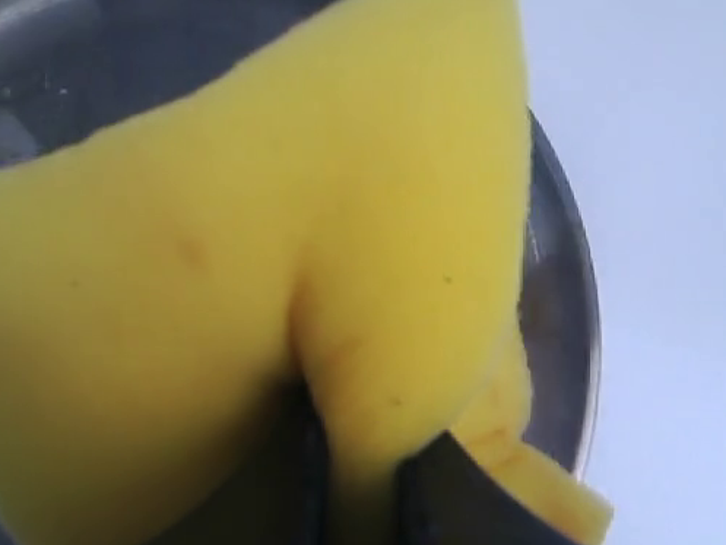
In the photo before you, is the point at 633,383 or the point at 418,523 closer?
the point at 418,523

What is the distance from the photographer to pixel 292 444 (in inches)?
3.65

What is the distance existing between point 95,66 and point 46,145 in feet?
0.10

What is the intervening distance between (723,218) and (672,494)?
0.284 ft

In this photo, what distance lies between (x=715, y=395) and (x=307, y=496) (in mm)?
179

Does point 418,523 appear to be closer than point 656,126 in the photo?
Yes

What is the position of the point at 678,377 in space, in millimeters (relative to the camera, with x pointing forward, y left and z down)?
(221, -95, 32)

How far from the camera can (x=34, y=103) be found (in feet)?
0.77

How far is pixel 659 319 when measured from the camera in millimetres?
224

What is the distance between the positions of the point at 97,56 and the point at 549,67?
0.493ft

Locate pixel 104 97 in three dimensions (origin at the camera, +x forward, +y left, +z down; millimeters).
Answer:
(236, 85, -58)

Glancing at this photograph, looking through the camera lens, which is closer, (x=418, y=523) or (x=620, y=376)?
(x=418, y=523)

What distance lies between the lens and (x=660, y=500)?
21.4cm

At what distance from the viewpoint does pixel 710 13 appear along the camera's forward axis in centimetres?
24.4

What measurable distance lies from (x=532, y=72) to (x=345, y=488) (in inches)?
7.37

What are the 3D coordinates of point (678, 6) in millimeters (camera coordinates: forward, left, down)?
(245, -105, -89)

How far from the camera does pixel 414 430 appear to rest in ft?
0.32

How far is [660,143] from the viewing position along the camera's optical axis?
0.772ft

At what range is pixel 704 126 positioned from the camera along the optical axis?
0.776 feet

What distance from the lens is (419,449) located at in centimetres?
9.3

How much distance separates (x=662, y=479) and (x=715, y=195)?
9.0 cm
